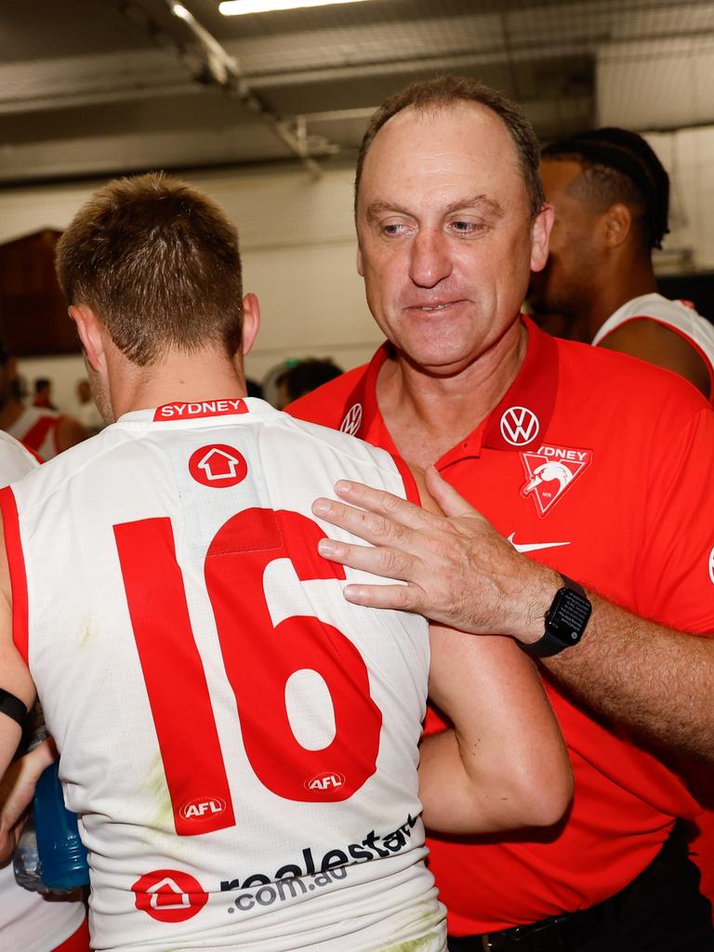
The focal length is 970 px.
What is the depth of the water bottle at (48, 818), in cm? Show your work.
Edges: (31, 711), (56, 897)
Actual size ~ 28.5 cm
Size in pixels = sqrt((56 - 31)**2 + (897 - 711)**2) = 188 px
Depth = focal length * actual size / size in pixels = 970 * 28.5 / 188 = 147.0 cm
